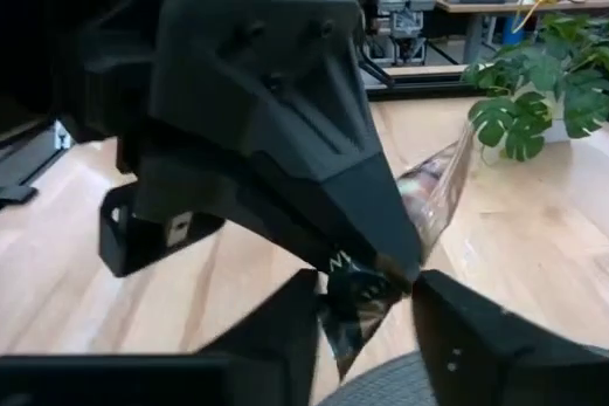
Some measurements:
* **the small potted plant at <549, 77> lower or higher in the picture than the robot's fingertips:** higher
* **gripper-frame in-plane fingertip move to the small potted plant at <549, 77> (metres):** right by 0.22; up by 0.05
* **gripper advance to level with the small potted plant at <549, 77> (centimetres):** 31
